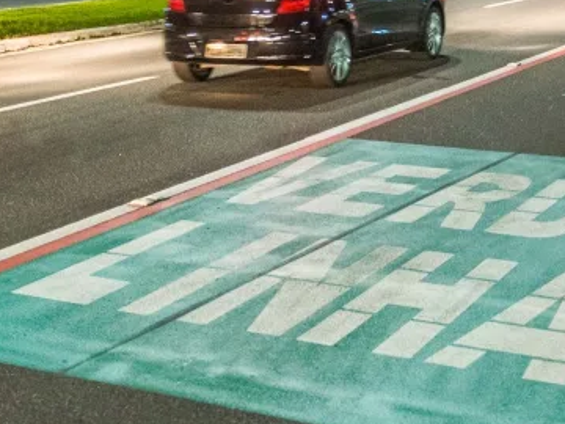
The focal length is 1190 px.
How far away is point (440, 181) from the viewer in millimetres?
8597

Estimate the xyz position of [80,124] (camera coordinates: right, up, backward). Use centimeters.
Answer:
(-186, 81, -1134)

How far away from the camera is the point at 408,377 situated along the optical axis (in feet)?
16.7

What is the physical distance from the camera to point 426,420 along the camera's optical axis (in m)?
4.69

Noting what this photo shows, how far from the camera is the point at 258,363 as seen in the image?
5310 mm

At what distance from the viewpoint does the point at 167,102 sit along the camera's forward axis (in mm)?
12508

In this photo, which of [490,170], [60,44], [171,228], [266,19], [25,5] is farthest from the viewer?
[25,5]

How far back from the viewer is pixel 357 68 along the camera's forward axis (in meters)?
15.0

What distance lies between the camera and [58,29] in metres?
20.2

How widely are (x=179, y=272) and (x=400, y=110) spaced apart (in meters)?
5.45

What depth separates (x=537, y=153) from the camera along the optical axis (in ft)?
31.2

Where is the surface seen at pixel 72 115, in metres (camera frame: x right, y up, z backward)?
(-2.02, 0.94, -11.89)

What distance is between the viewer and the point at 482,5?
25124 mm

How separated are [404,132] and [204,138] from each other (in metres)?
1.74

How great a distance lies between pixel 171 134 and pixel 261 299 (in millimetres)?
4809

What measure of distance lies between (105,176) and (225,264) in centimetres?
261

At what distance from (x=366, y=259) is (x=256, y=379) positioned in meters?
1.76

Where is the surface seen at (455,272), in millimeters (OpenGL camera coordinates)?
(947, -331, -6481)

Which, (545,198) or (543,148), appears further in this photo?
(543,148)

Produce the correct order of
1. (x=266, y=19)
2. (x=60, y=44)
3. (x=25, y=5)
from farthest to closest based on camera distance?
(x=25, y=5) → (x=60, y=44) → (x=266, y=19)

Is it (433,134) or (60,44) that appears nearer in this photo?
(433,134)

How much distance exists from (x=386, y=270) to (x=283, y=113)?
5.25 meters

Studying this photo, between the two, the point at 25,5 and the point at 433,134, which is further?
the point at 25,5
